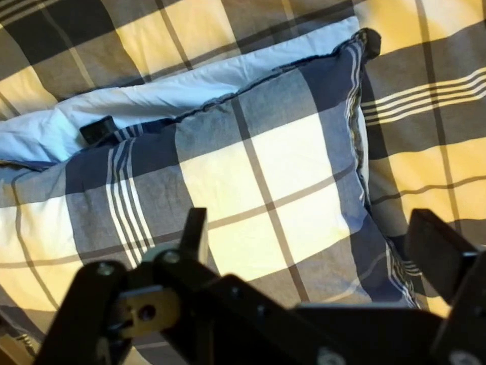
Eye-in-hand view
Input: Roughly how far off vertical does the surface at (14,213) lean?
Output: 54°
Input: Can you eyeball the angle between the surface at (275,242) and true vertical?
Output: 75°
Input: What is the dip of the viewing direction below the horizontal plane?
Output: 58°
